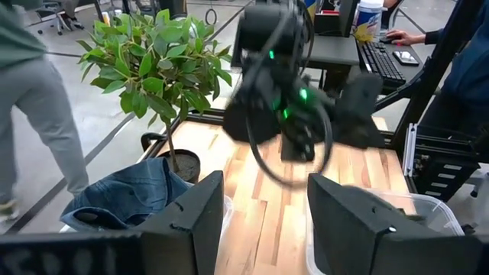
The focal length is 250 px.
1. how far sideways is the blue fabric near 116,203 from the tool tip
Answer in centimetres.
left 25.2 centimeters
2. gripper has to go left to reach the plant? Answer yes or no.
yes
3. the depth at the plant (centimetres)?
around 37.3 centimeters
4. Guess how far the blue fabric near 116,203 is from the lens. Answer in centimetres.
around 45.5 centimeters
